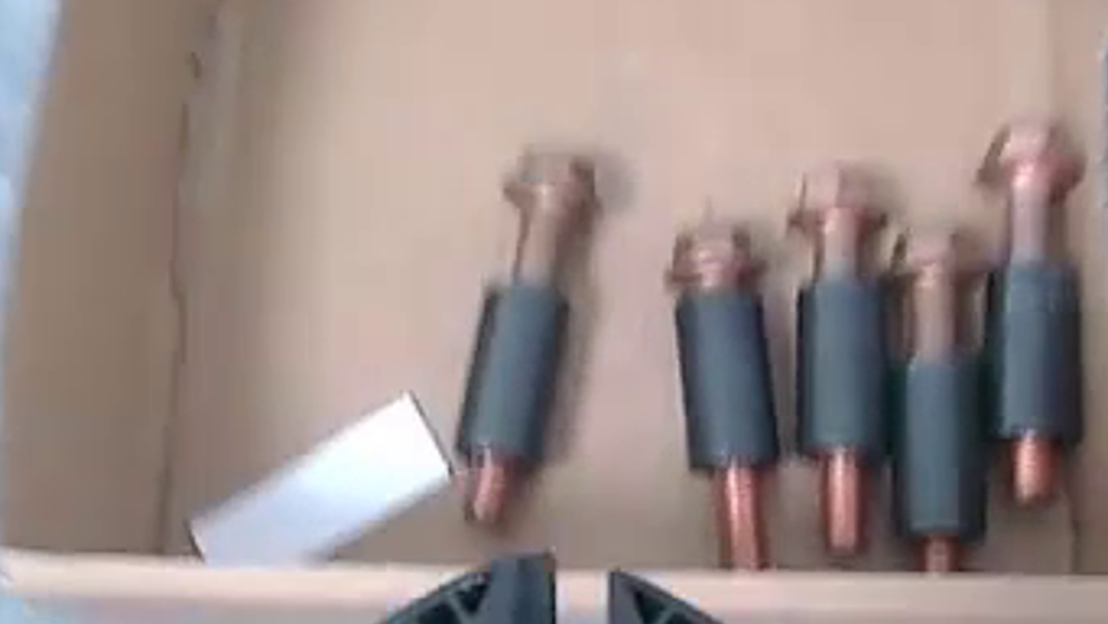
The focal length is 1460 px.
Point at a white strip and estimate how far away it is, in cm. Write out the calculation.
Position in the image: (381, 463)
Opposite edges: (298, 459), (346, 540)
Size in the image = sqrt((346 - 298)**2 + (540 - 459)**2) = 94 px
Actual size ~ 1.9 cm
Depth = focal length * actual size / size in the image = 1460 * 1.9 / 94 = 29.5 cm
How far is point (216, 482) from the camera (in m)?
0.29
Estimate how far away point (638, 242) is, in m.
0.31
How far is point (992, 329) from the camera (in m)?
0.29
